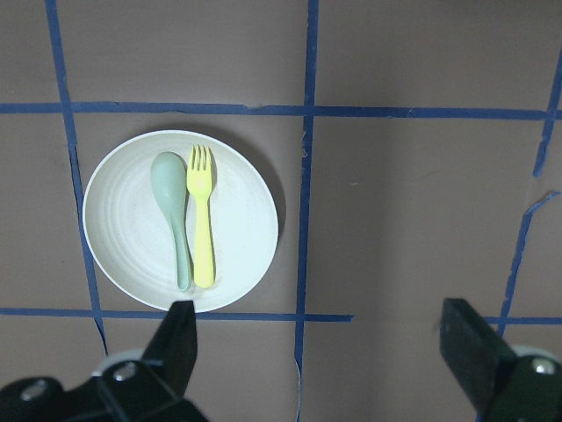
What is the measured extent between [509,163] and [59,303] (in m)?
0.52

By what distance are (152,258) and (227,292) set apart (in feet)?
0.30

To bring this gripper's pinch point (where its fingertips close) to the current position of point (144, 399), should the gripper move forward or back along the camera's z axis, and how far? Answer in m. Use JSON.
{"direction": "back", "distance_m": 0.072}

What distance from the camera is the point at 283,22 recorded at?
379mm

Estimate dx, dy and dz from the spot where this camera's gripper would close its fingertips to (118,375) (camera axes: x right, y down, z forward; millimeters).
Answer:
(-51, 1, -62)

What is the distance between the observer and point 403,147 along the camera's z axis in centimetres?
41.6

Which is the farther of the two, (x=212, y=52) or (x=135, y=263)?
(x=135, y=263)

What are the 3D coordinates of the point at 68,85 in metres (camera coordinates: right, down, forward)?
(-0.214, -0.120, 0.398)

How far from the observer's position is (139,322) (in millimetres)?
487

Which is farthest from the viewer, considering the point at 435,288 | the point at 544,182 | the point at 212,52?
the point at 435,288

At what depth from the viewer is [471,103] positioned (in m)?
0.40

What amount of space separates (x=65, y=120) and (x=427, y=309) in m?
0.44

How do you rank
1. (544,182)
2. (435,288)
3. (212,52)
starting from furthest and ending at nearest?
(435,288)
(544,182)
(212,52)

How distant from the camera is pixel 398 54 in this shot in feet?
1.27

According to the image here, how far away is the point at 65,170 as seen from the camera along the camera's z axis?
0.43 m

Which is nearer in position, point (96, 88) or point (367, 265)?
point (96, 88)

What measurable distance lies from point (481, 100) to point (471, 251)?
6.38 inches

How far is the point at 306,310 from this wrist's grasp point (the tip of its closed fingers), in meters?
0.33

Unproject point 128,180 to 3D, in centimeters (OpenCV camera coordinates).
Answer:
(-16.7, -3.0, 43.1)

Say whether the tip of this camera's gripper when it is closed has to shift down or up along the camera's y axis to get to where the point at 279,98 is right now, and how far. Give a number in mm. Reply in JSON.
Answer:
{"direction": "up", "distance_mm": 148}

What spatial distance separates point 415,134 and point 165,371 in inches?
14.23

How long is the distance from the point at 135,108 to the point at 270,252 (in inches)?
7.81

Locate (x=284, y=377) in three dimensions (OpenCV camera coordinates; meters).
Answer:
(-0.005, 0.208, 0.509)

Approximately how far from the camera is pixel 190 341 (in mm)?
137

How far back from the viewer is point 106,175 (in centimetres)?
42.3

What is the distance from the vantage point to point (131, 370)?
0.10 m

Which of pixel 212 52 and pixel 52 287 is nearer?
pixel 212 52
